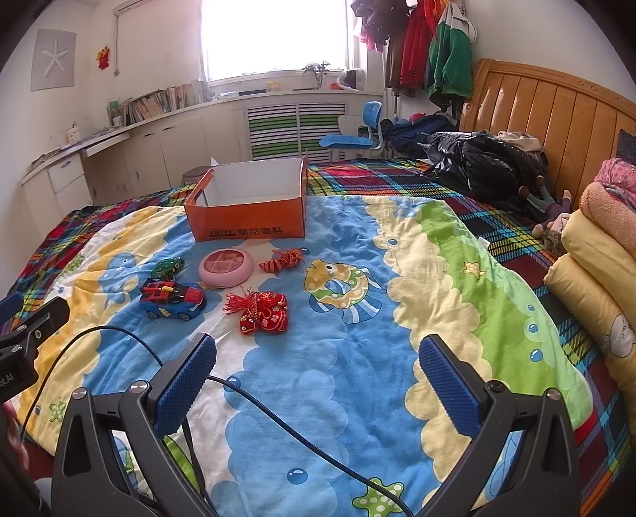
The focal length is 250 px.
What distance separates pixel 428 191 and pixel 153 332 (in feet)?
2.42

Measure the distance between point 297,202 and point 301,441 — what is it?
1.120 feet

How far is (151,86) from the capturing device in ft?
4.27

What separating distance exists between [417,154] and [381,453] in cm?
124.5

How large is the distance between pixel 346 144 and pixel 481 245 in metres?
1.04

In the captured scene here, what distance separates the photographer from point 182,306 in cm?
29.8

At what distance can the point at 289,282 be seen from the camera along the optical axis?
0.36 meters

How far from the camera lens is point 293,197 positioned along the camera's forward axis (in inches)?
22.06

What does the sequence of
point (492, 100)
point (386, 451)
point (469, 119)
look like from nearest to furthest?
point (386, 451)
point (492, 100)
point (469, 119)

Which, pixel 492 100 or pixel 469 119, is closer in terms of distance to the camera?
pixel 492 100

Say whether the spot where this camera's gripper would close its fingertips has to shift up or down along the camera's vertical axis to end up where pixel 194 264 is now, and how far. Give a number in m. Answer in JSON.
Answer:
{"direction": "up", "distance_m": 0.029}

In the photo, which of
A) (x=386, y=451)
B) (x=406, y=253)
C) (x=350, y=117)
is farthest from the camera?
(x=350, y=117)

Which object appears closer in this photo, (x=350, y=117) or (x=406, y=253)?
(x=406, y=253)

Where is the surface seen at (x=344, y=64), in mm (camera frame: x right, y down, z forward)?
(271, -1803, 1696)

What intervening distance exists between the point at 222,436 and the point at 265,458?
0.156ft

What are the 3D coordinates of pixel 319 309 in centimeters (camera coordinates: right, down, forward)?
(0.6, 6.5, 31.9)

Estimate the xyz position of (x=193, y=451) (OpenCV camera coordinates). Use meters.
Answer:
(-0.117, 0.186, 0.159)

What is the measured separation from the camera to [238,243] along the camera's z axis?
1.433 ft

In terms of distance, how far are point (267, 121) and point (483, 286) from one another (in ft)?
6.39

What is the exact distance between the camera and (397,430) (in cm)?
18.5

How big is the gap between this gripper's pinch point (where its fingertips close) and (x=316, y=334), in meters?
0.17

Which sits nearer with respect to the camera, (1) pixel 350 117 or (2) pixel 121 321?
(2) pixel 121 321

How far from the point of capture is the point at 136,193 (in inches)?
67.07

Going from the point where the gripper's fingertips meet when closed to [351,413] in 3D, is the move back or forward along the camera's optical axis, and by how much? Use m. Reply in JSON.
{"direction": "forward", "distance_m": 0.074}

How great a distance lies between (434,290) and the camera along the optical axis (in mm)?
327

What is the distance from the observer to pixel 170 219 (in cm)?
50.1

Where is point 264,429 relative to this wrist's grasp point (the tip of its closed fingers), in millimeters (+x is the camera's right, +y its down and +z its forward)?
(-49, 125, 59)
